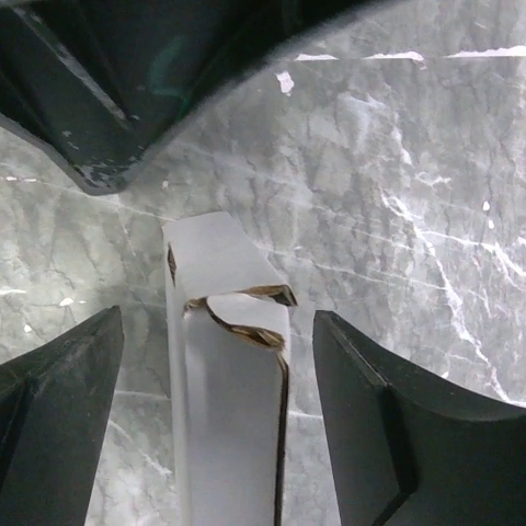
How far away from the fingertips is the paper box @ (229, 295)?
3.9 cm
